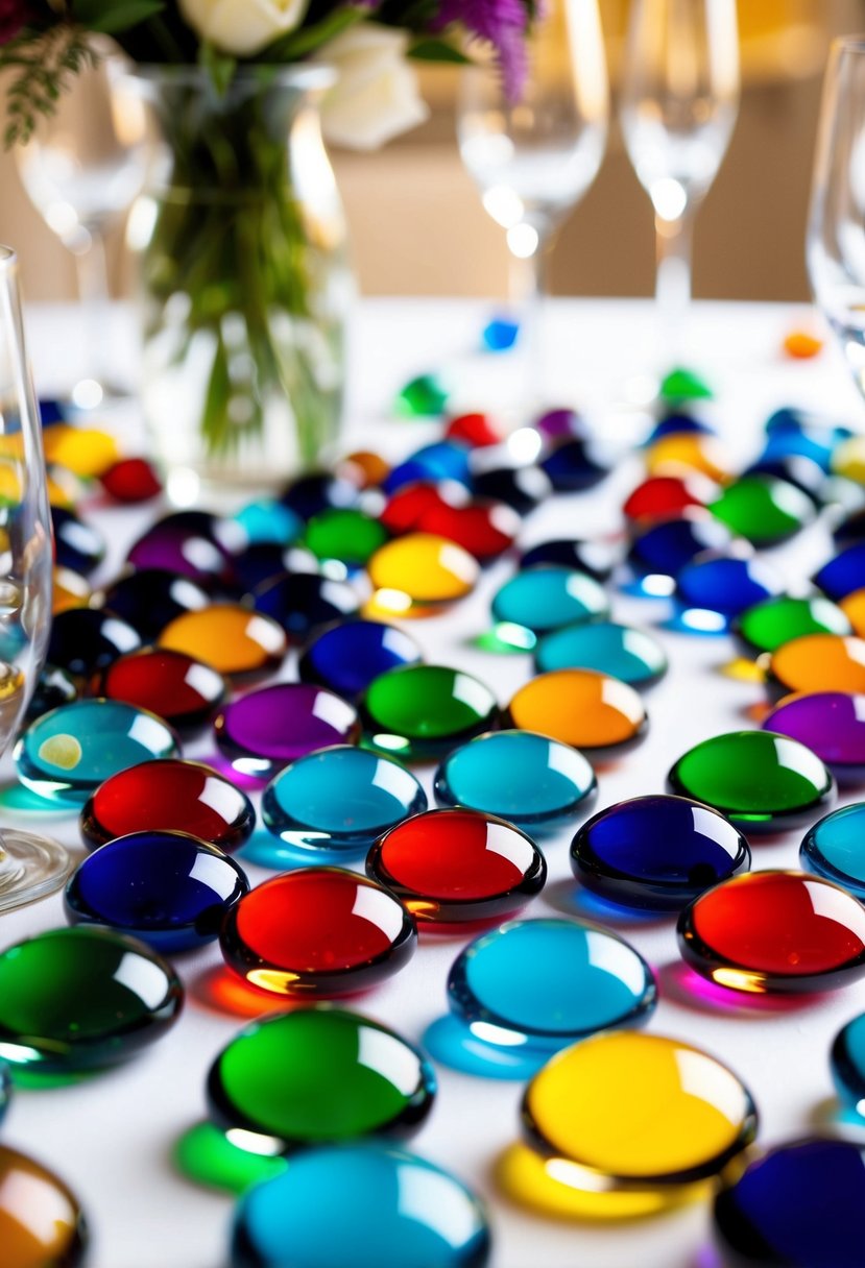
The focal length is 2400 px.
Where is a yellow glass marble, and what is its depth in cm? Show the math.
Location: (640, 1113)
Edges: (523, 1104), (757, 1120)
Size in pixels = sqrt((757 - 523)**2 + (1120 - 1104)**2) = 235 px
Actual size ~ 3.0 cm
Depth = focal length * actual size / size in pixels = 2400 * 3.0 / 235 = 30.6 cm
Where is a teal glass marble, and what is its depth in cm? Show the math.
Location: (537, 994)
Edges: (424, 1038), (642, 958)
Size in pixels = sqrt((642 - 424)**2 + (1038 - 958)**2) = 232 px
Actual size ~ 3.2 cm
Depth = focal length * actual size / size in pixels = 2400 * 3.2 / 232 = 33.1 cm
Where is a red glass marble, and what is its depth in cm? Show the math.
Location: (318, 933)
Edges: (219, 939), (415, 928)
Size in pixels = sqrt((415 - 219)**2 + (939 - 928)**2) = 196 px
Actual size ~ 2.8 cm
Depth = focal length * actual size / size in pixels = 2400 * 2.8 / 196 = 34.3 cm
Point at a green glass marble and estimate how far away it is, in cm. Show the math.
Location: (318, 1079)
Edges: (210, 1076), (433, 1079)
Size in pixels = sqrt((433 - 210)**2 + (1079 - 1076)**2) = 223 px
Actual size ~ 2.9 cm
Depth = focal length * actual size / size in pixels = 2400 * 2.9 / 223 = 31.2 cm
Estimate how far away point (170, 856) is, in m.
0.361
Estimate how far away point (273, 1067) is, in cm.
31.6
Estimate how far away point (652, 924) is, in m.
0.374
